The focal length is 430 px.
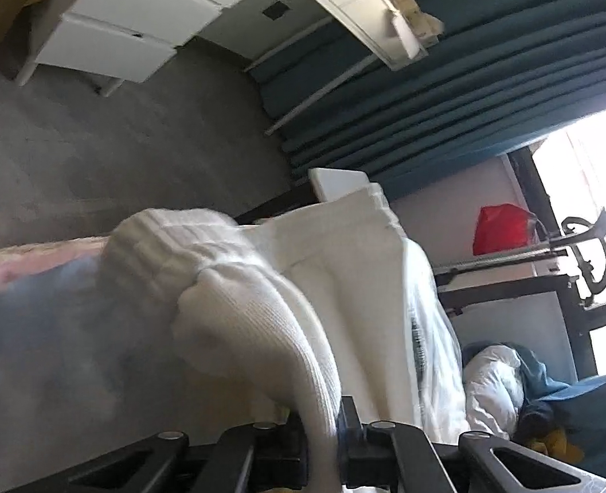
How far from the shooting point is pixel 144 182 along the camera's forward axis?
1.224 meters

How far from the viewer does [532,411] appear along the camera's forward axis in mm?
1236

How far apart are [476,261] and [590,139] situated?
92.6cm

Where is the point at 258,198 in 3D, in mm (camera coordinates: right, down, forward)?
(-175, -188, 1687)

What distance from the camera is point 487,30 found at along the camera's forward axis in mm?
1595

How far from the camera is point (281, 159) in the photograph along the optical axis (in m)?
1.949

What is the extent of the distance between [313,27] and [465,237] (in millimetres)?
1168

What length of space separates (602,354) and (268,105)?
192.4 cm

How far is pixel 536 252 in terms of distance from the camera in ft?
4.162

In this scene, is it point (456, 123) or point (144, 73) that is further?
point (456, 123)

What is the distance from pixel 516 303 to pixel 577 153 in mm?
748

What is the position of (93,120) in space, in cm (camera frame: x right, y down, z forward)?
(-61.2, -38.4, 112.9)

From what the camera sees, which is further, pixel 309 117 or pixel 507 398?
pixel 309 117

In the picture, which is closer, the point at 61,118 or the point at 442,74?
the point at 61,118

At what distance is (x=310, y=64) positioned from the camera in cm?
191.2

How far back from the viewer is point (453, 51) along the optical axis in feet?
5.460

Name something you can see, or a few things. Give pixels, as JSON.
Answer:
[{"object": "elastic waistband", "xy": [159, 248]}, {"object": "white shorts", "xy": [285, 305]}, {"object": "duvet", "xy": [4, 363]}]

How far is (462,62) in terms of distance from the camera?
1.610 metres
